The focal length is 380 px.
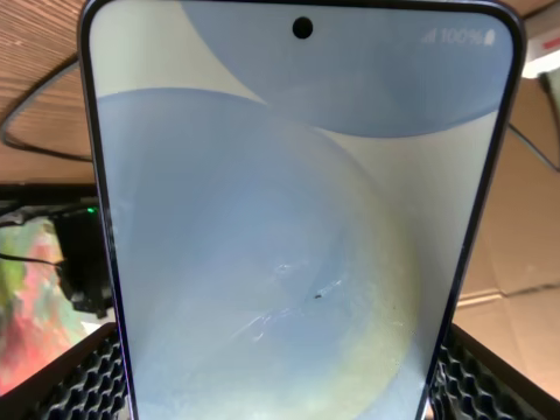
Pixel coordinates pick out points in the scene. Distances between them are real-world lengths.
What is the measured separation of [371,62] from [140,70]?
4.0 centimetres

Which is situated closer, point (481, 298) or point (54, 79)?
point (54, 79)

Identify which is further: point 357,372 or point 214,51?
point 357,372

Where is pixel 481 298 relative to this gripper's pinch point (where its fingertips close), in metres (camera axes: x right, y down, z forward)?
(0.465, 0.168, 0.784)

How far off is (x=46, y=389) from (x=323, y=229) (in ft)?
0.188

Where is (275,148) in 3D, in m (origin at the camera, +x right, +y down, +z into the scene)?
(-0.001, -0.012, 0.071)

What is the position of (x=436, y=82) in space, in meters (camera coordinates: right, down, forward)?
(0.027, -0.022, 0.066)

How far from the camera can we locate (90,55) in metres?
0.065

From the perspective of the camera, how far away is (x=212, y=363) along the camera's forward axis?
0.090m

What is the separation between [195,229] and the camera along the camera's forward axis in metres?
0.077

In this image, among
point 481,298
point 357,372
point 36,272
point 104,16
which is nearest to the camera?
point 104,16

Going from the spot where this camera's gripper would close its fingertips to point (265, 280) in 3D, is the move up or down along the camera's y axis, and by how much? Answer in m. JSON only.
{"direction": "up", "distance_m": 0.019}

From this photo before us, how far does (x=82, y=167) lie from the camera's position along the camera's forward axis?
0.433 m

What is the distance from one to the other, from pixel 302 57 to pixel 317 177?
22 mm

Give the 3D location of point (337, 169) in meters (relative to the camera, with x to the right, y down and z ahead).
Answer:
(0.011, -0.008, 0.073)

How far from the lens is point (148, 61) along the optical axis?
0.215ft

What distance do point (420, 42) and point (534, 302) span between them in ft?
3.210

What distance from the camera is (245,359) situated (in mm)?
89

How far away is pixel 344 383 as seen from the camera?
0.091 metres

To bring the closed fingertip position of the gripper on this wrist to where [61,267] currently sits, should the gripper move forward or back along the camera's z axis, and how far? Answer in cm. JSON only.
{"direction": "forward", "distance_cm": 36.2}

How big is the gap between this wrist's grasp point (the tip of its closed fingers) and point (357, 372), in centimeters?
2.3

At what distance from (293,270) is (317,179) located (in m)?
0.021

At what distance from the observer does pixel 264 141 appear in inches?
2.80

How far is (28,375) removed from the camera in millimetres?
1262

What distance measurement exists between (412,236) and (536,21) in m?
0.473

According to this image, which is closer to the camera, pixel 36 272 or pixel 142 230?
pixel 142 230

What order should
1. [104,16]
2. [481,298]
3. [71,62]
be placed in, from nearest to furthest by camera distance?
[104,16]
[71,62]
[481,298]
